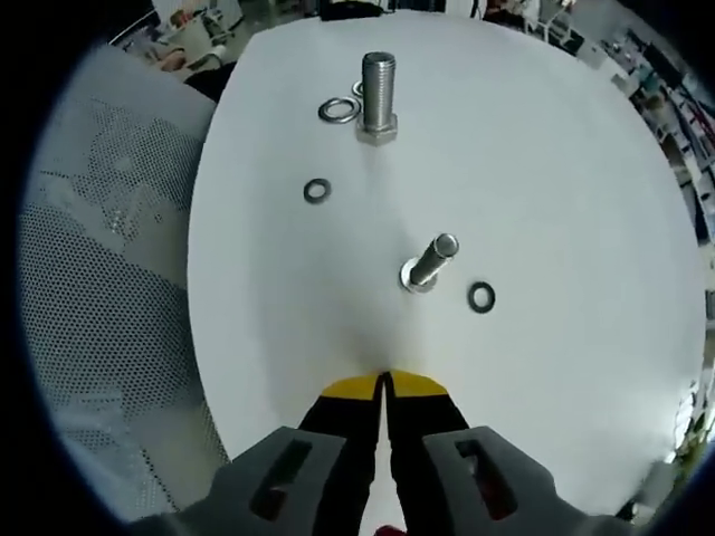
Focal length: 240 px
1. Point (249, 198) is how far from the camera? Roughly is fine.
Roughly 15 cm
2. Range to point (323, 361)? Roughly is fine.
Roughly 13 cm
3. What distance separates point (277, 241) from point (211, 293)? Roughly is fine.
Roughly 6 cm
